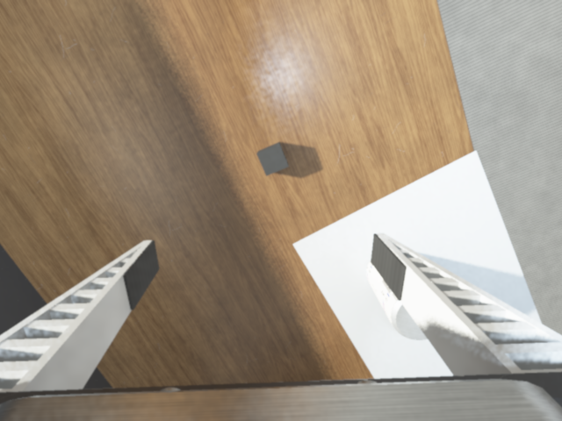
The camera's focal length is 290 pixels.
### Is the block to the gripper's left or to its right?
right

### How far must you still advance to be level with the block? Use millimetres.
248

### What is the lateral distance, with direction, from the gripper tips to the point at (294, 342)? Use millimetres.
right: 54

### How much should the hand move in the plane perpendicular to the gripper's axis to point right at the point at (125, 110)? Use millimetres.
left: 183; up: 59

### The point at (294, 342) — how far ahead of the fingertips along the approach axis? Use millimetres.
267

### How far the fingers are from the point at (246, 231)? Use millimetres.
301

